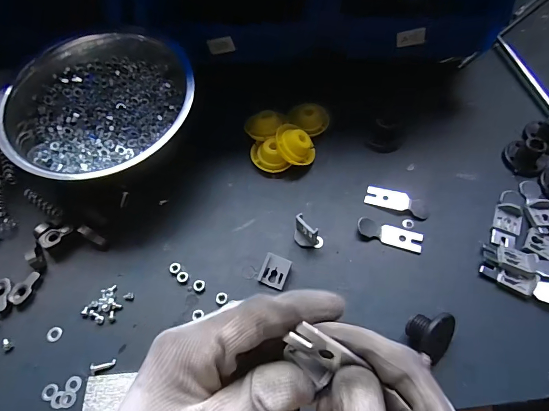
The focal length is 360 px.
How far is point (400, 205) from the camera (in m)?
0.361
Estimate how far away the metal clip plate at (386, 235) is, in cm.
34.7
